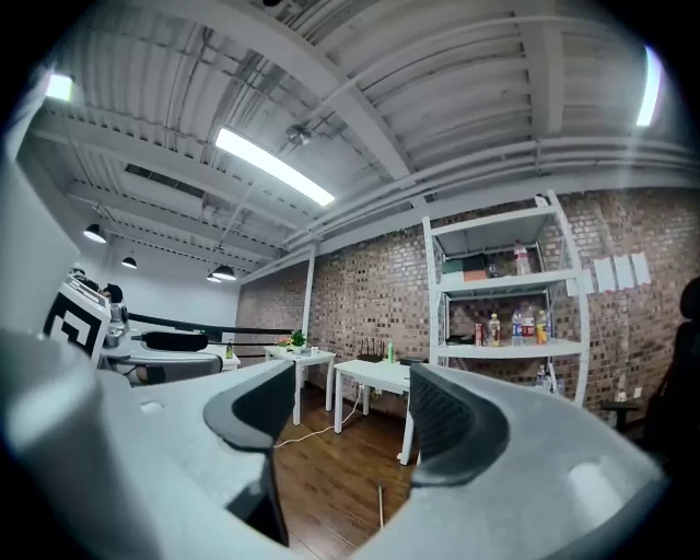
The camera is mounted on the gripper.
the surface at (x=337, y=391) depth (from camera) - 143.5cm
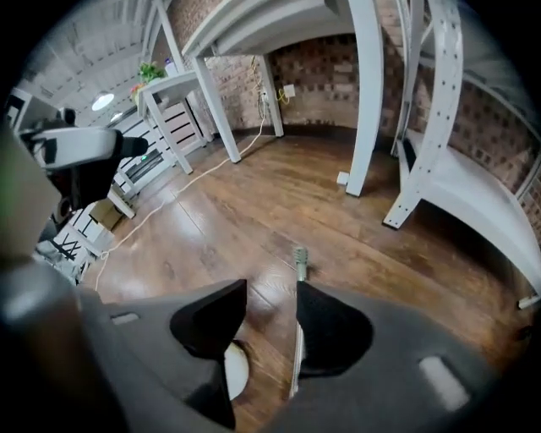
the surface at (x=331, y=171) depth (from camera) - 54.0cm
